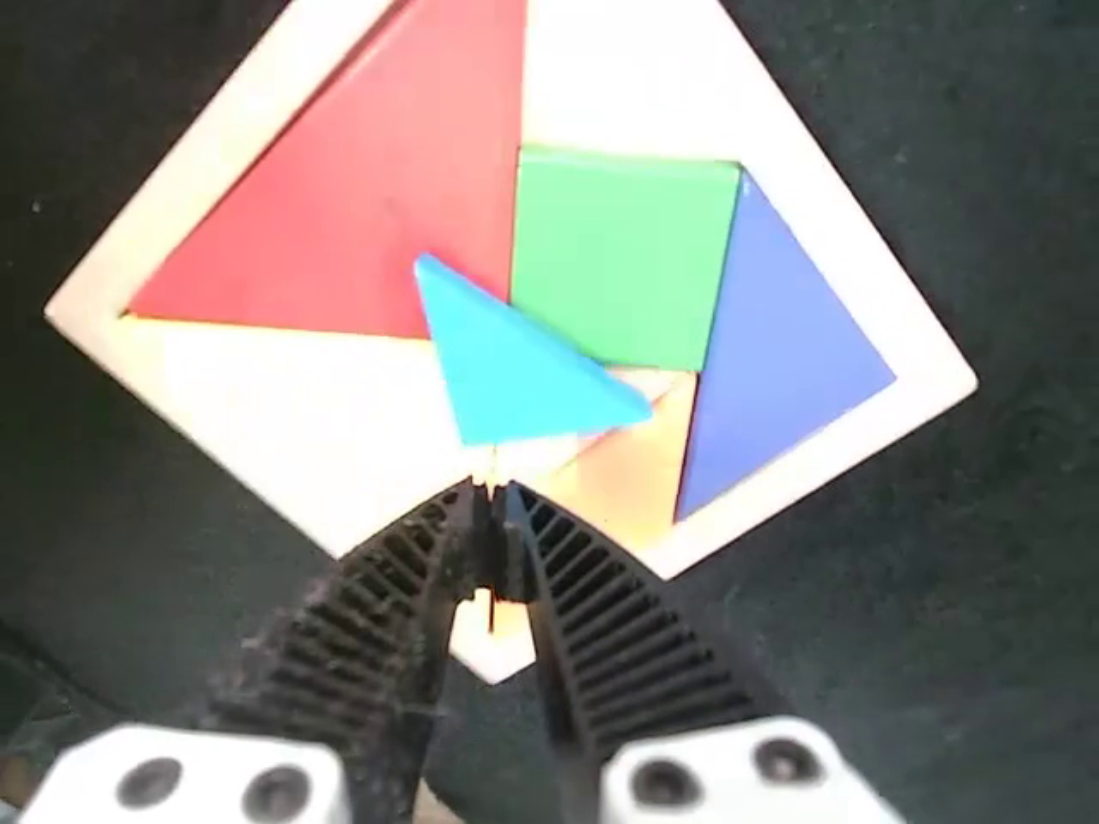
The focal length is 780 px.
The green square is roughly 1.4 in across.
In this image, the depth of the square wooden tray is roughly 5.6 in.
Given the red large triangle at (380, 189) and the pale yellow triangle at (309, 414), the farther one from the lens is the pale yellow triangle.
